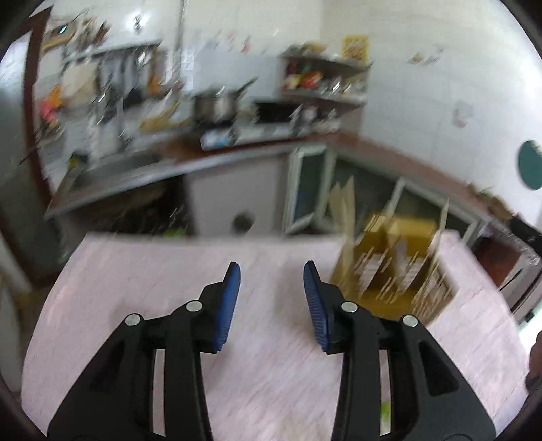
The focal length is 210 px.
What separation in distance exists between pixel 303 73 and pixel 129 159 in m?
1.400

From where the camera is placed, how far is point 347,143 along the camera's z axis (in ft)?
4.233

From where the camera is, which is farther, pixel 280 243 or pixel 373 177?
pixel 373 177

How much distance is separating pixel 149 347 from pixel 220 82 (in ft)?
4.920

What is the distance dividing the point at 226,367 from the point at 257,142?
3.292 feet

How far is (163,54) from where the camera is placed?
800 mm

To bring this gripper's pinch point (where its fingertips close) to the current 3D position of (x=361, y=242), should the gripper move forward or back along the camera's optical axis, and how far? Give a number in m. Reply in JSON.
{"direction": "forward", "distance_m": 0.087}

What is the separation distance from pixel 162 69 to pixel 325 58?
1.137 m

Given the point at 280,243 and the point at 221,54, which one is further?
the point at 221,54

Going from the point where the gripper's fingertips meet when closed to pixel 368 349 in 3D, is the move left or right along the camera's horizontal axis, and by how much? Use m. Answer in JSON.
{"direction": "right", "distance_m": 0.031}

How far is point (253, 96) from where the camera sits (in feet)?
4.599

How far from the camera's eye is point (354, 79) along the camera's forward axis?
138.2cm

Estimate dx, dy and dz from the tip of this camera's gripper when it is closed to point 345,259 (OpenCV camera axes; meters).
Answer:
(0.083, 0.012, 0.088)

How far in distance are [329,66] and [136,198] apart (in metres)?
1.759

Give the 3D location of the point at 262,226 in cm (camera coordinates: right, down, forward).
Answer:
(-5.3, 6.4, 136.0)

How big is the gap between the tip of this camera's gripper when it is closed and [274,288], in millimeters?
208

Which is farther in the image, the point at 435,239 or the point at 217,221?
the point at 217,221

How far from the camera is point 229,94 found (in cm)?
87.7

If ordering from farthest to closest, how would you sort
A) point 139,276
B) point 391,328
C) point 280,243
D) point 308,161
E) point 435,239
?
point 308,161, point 280,243, point 139,276, point 435,239, point 391,328

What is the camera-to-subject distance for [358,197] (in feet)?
4.190

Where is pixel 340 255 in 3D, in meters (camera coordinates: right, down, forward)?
(0.079, 0.044, 0.224)

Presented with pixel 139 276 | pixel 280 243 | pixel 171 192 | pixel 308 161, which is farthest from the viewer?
pixel 308 161

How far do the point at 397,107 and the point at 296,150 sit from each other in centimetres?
98.1

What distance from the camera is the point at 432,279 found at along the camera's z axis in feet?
0.693

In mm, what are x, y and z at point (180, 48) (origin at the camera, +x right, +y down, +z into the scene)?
(-540, -1005, 854)

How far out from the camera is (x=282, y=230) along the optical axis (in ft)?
4.621

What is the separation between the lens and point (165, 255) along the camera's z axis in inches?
14.01
